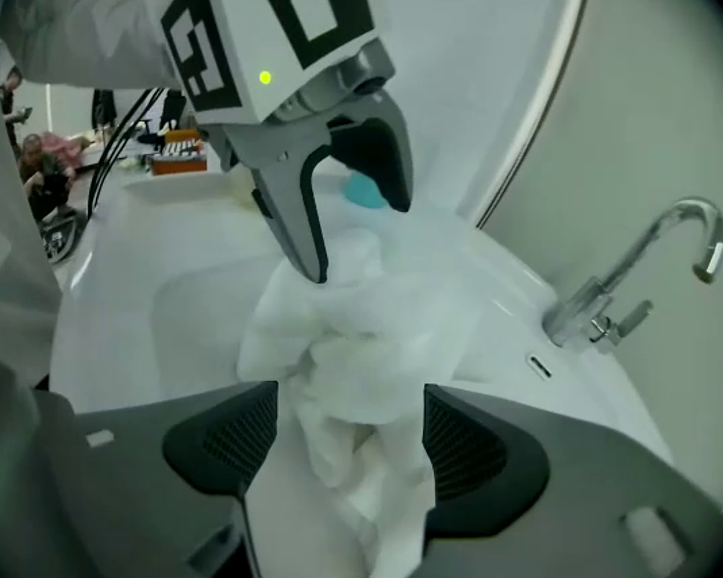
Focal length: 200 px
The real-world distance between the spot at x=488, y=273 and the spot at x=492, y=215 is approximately twenty-one centimetres.
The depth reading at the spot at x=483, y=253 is thirty-four centimetres.
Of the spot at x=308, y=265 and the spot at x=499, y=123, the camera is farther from the spot at x=499, y=123.
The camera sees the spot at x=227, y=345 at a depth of fifteen centimetres.
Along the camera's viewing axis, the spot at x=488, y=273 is thirty-two centimetres out.
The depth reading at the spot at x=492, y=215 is forty-three centimetres.
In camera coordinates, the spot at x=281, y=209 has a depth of ten centimetres.
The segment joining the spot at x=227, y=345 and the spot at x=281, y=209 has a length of thirteen centimetres.
